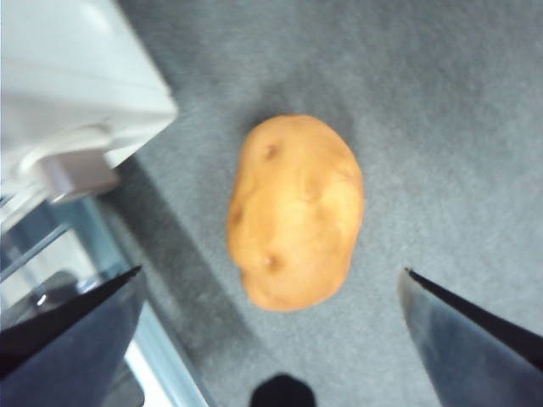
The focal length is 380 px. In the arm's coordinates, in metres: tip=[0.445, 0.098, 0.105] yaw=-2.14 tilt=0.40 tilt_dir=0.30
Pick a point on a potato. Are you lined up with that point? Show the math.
Potato: at (294, 211)
Going straight down, the gripper lands at: (301, 253)
Gap right in the picture ≈ -0.002 m
Gap up in the picture ≈ 0.019 m
Picture right, in the arm's axes = (cos(yaw), sin(yaw)) = (cos(-2.14), sin(-2.14)) = (-0.539, -0.842)
Picture up, in the arm's axes = (-sin(yaw), cos(yaw)) = (0.842, -0.539)
Move = gap right · picture right + gap up · picture up = -0.002 · (-0.539, -0.842) + 0.019 · (0.842, -0.539) = (0.017, -0.009) m
Target = tip + move = (0.445, 0.098) + (0.017, -0.009) = (0.462, 0.089) m
Length of the move = √(0.017² + (-0.009)²) = 0.019 m
Lined up (within 0.02 m)? 0.019 < 0.02, so yes
